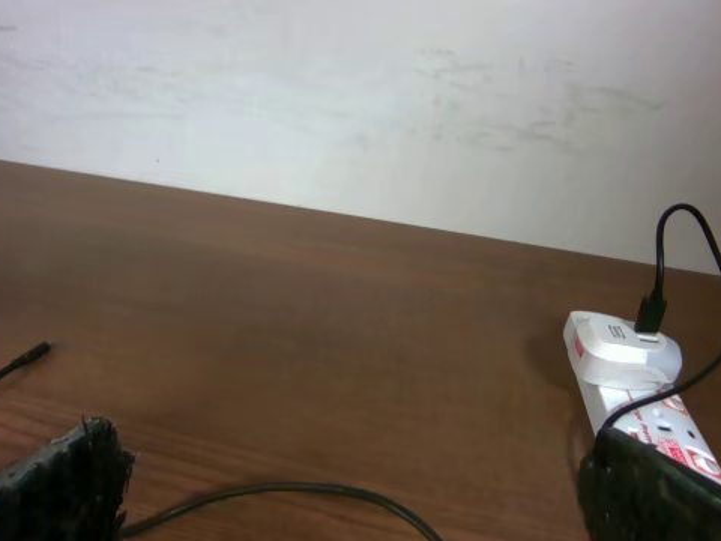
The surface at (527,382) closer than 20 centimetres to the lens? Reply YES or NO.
NO
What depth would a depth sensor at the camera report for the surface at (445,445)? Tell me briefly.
I'd estimate 32.2 centimetres.
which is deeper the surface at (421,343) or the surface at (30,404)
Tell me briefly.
The surface at (421,343) is further away.
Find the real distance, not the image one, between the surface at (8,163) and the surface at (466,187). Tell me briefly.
roughly 62.5 centimetres
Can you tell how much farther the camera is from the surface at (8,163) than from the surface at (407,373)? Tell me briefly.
By about 28.8 centimetres.
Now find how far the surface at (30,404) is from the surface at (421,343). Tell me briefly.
Roughly 28.6 centimetres.
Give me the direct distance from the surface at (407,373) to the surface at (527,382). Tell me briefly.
Around 9.7 centimetres, point to point.
